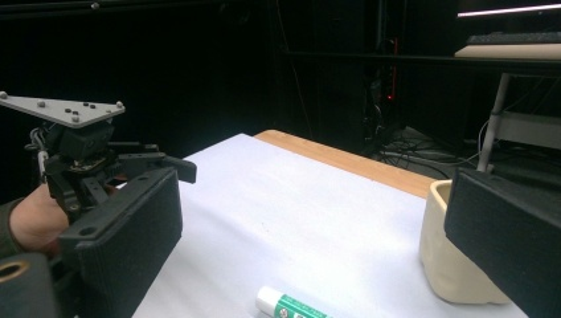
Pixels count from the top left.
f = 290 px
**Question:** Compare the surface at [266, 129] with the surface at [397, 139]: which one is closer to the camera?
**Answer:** the surface at [266, 129]

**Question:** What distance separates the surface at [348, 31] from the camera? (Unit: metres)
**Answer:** 1.41 m

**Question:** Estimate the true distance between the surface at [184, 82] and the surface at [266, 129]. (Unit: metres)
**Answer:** 0.54 m

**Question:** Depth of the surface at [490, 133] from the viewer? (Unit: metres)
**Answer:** 1.46 m

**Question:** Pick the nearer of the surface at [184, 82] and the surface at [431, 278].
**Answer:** the surface at [431, 278]

